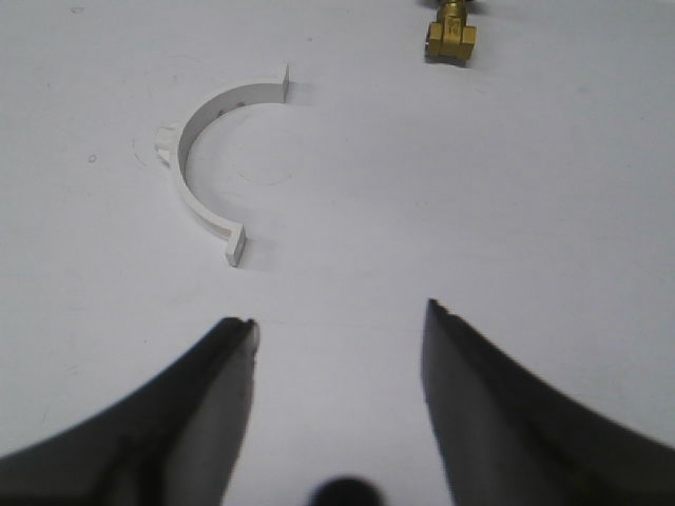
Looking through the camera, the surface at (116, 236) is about 327 millimetres away.
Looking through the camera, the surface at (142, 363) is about 295 millimetres away.
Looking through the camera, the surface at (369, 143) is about 366 millimetres away.
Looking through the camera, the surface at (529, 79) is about 398 millimetres away.
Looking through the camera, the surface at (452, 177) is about 357 millimetres away.
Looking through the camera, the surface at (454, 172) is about 359 millimetres away.
